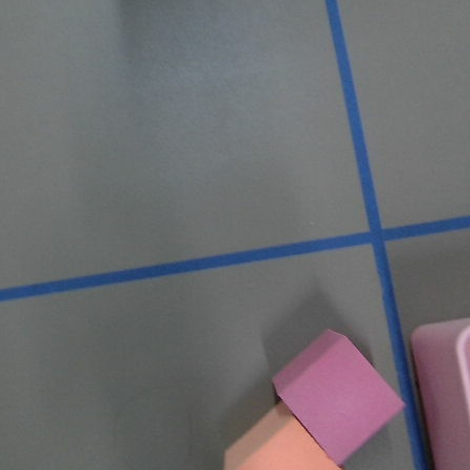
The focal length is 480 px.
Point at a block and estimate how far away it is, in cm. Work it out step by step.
Pixel: (338, 396)
Opposite edges: (302, 424), (371, 364)
Size in pixels = √((371 - 302)² + (424 - 364)²) = 91 px
Physical size ≈ 5.9 cm
Depth = focal length · physical size / size in pixels = 480 · 5.9 / 91 = 31.1 cm
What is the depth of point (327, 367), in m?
0.316
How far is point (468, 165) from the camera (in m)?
0.396
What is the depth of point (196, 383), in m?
0.385
